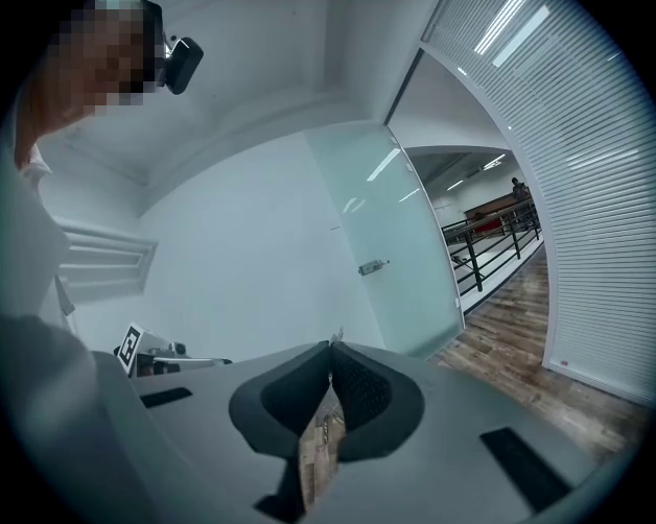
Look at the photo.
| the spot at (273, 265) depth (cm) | 117.5 |
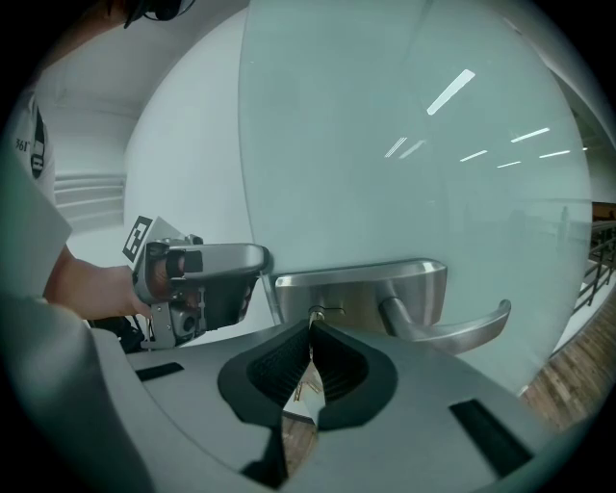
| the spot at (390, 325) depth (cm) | 11.2 |
